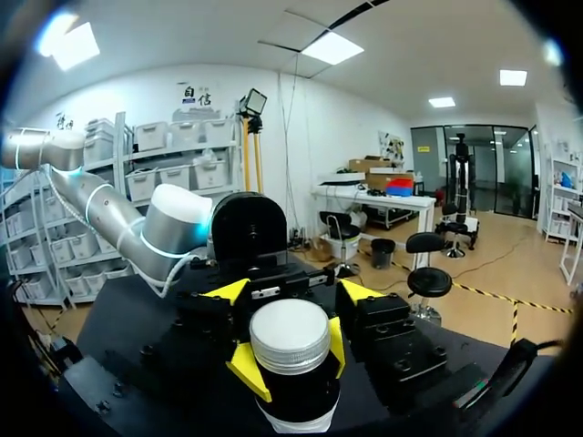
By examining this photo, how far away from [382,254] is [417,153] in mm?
4144

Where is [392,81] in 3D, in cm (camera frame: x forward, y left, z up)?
(234.3, -162.1, 230.0)

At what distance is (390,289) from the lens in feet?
4.77

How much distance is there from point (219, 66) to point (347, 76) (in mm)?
1903

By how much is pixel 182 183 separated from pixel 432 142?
5.47 meters

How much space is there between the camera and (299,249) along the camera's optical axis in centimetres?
250.7

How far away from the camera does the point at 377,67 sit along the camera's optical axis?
1992 mm

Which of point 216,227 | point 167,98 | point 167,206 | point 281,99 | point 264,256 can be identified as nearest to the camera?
point 216,227

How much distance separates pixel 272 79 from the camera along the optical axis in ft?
6.99

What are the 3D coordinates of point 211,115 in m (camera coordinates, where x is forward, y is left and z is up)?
(1.841, 0.978, 1.182)

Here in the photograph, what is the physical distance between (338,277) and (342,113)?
2584 mm

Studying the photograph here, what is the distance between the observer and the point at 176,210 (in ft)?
0.78

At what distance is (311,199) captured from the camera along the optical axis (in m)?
2.73

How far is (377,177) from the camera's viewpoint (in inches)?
107.40

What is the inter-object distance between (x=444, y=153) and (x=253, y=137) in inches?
184.22

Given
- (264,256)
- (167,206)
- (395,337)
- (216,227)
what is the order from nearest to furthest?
1. (395,337)
2. (216,227)
3. (264,256)
4. (167,206)

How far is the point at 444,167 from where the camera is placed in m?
3.75

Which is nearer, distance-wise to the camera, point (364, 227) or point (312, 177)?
point (312, 177)

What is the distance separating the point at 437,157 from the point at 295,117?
401.1 cm

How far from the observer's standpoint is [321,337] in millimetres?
69

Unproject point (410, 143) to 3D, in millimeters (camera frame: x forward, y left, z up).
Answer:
(4327, -3134, 2034)

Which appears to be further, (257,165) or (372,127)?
(372,127)

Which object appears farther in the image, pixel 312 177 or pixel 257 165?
pixel 312 177
